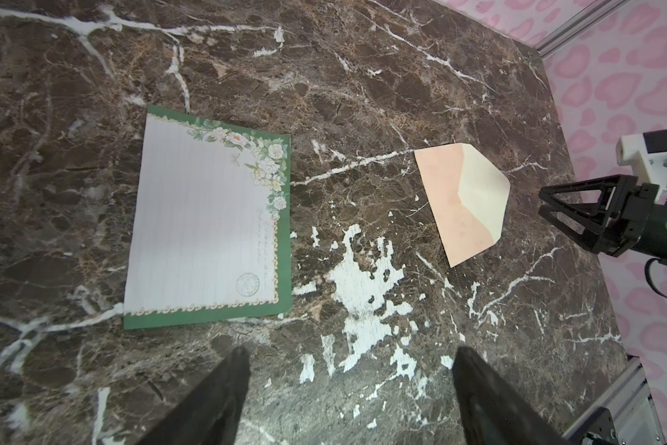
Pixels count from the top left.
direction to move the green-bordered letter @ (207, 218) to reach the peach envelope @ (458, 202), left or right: right
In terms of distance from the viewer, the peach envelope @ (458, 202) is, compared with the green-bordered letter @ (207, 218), farther.
